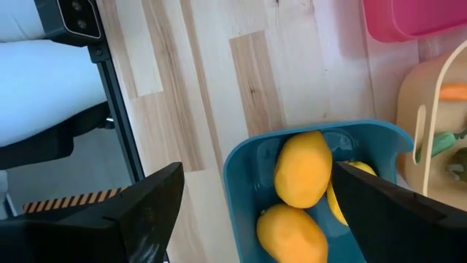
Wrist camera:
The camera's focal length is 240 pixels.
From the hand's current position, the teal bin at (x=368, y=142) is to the right.
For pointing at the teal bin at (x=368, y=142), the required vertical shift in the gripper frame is down.
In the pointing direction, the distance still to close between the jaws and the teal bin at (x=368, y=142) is 11 cm.
